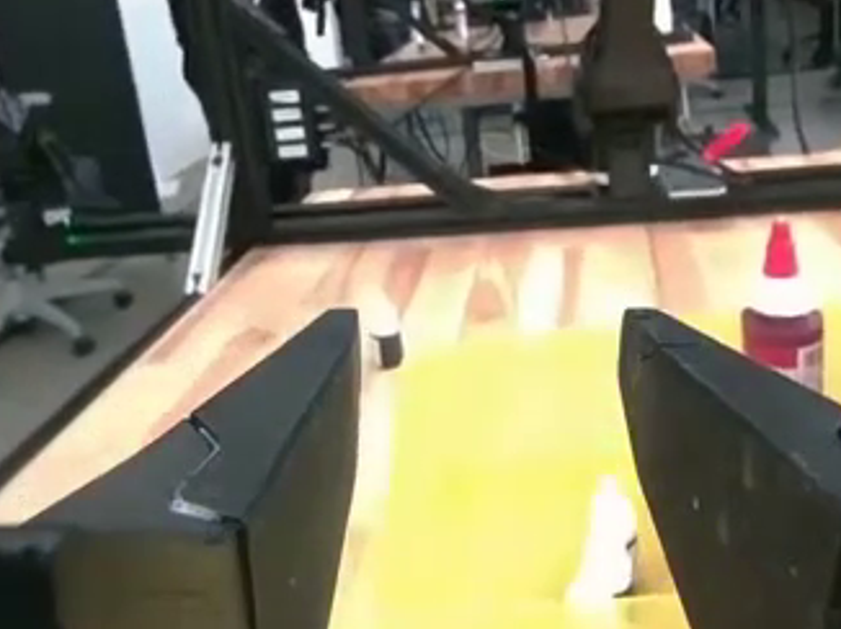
Question: Distance the end effector must still advance to come level with the bottle at (782, 328)?
Answer: approx. 227 millimetres

Question: What's the lateral misalignment of the bottle at (782, 328) relative to the jaws?
Answer: right: 144 millimetres

